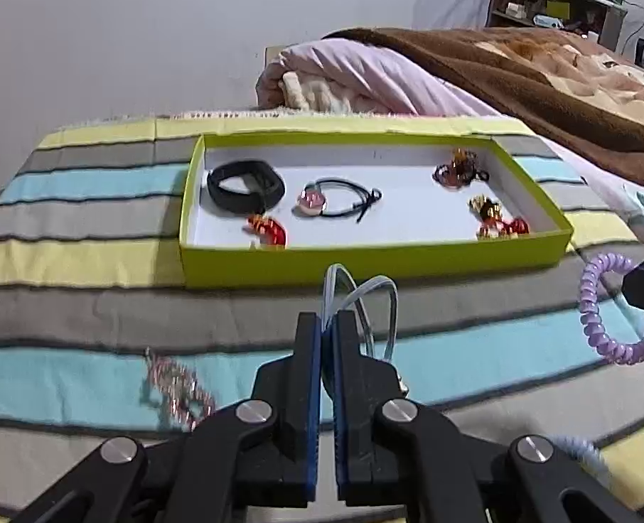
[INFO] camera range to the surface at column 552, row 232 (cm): 28.4
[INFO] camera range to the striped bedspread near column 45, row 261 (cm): 26.5
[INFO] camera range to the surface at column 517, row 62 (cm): 74.0
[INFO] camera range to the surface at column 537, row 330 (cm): 26.0
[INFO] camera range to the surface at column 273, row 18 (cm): 130.8
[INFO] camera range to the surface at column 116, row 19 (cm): 98.1
